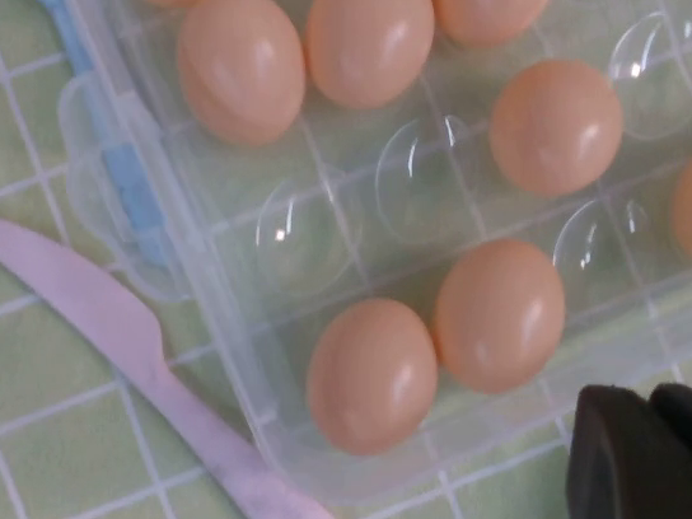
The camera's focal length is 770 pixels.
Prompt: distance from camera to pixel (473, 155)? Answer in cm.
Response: Close to 29.2 cm.

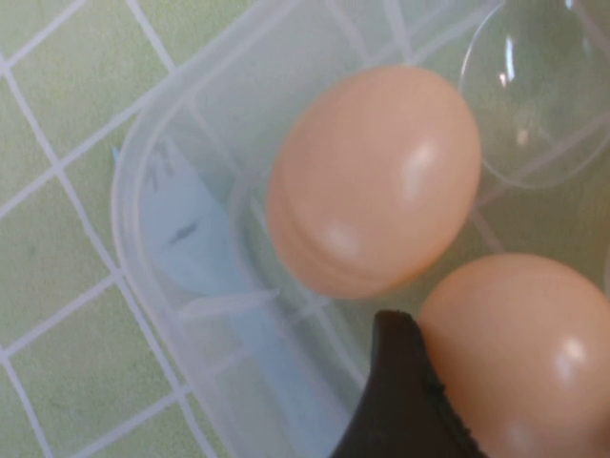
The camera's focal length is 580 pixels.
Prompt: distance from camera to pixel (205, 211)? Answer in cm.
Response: Close to 17.1 cm.

